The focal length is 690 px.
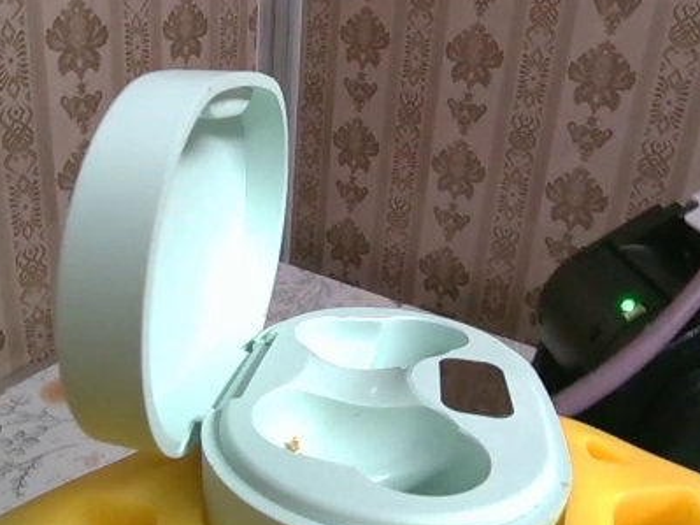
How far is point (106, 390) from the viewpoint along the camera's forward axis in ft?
0.221

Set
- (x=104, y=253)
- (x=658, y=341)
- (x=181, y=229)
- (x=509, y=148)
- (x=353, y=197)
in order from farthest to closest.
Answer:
(x=353, y=197)
(x=509, y=148)
(x=658, y=341)
(x=181, y=229)
(x=104, y=253)

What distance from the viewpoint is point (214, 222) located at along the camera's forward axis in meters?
0.102

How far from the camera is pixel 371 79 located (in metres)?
0.821

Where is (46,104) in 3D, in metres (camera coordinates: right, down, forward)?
(-0.278, -0.145, 0.621)

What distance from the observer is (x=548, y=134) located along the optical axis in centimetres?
73.2

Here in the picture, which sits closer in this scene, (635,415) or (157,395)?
(157,395)

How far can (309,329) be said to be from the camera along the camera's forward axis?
0.099 m

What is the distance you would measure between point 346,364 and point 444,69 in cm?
71.6

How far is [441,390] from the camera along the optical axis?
0.081 m

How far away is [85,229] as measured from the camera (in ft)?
0.211

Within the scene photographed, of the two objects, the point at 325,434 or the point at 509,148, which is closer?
the point at 325,434

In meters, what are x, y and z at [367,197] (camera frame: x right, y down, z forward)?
(0.023, -0.085, 0.882)

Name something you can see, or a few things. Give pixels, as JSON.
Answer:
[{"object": "open mint charging case", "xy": [381, 490]}]

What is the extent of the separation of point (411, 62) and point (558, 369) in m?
0.596

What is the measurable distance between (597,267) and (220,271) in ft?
0.586

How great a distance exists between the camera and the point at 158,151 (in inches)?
2.59

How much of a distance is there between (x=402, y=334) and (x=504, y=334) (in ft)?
2.518
